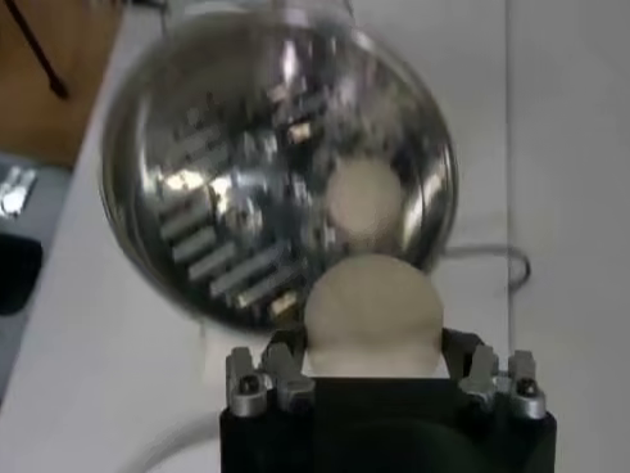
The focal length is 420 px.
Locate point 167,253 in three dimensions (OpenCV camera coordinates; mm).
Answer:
(-130, 16, 387)

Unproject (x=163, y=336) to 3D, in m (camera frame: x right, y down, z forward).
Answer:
(-0.176, 0.116, 0.508)

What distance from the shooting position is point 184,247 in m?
0.393

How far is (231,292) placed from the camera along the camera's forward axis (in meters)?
0.387

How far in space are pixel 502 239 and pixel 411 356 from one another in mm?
452

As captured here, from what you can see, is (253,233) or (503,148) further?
(503,148)

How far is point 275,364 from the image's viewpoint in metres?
0.169

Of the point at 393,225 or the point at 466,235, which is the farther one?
the point at 466,235

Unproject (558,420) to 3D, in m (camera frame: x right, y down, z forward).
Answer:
(0.332, 0.251, 0.540)

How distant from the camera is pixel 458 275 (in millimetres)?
576

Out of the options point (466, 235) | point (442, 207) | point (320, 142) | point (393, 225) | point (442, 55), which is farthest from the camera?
point (442, 55)

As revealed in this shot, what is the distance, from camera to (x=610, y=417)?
21.69 inches

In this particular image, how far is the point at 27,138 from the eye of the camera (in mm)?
1306

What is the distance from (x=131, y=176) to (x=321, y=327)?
248 millimetres

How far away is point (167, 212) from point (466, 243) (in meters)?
0.404

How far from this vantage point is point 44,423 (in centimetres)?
47.1

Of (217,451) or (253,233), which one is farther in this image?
(217,451)

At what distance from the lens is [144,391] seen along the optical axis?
19.28 inches

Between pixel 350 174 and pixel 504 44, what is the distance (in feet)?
1.672

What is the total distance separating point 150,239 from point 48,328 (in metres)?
0.218

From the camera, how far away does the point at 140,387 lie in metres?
0.490

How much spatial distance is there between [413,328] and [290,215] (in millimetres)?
220

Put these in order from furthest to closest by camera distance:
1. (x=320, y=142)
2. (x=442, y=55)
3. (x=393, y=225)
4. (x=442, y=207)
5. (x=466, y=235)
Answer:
(x=442, y=55) → (x=466, y=235) → (x=320, y=142) → (x=393, y=225) → (x=442, y=207)
